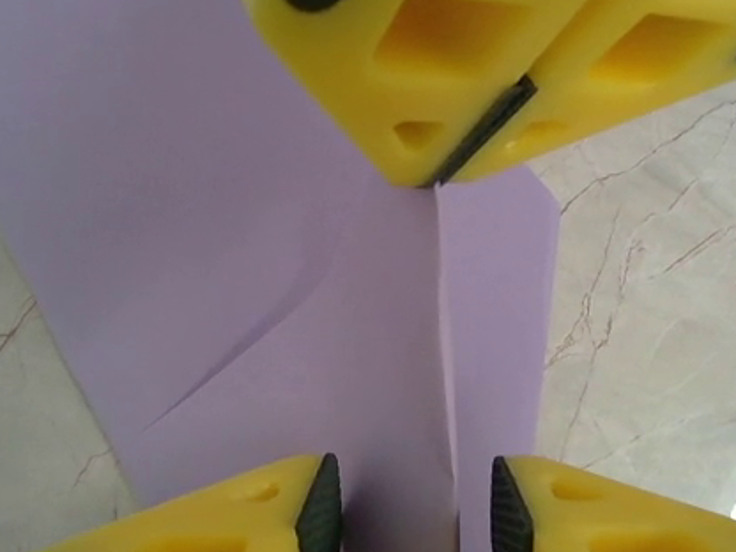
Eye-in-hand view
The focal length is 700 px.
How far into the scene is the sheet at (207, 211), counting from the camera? I'd say 5.5 inches.
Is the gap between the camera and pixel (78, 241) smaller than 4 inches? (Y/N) N
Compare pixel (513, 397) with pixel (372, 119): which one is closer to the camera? Looks like pixel (372, 119).
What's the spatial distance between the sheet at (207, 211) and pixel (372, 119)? 3.4 inches
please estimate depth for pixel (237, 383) Looks like 5.0 inches.
